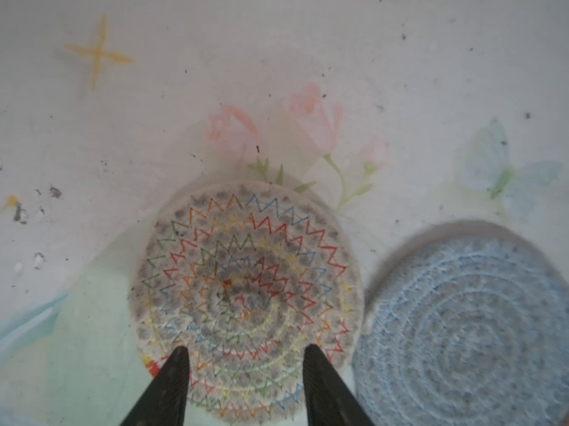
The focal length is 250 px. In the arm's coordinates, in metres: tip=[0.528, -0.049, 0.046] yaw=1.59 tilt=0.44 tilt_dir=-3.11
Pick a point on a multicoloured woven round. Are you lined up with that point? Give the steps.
Multicoloured woven round: pixel (247, 284)
Going straight down, the gripper lands at: (245, 332)
Offset right in the picture ≈ 0.001 m
Offset up in the picture ≈ 0.022 m
Picture right, in the arm's axes = (cos(yaw), sin(yaw)) = (cos(1.59), sin(1.59)) = (-0.019, 1.000)
Picture up, in the arm's axes = (-sin(yaw), cos(yaw)) = (-1.000, -0.019)
Move = offset right × picture right + offset up × picture up = 0.001 × (-0.019, 1.000) + 0.022 × (-1.000, -0.019) = (-0.022, 0.001) m
New position = tip + move = (0.528, -0.049) + (-0.022, 0.001) = (0.506, -0.048) m
Length of the move = √((-0.022)² + 0.001²) = 0.022 m
Lined up (within 0.02 m)? 0.022 ≥ 0.02, so no
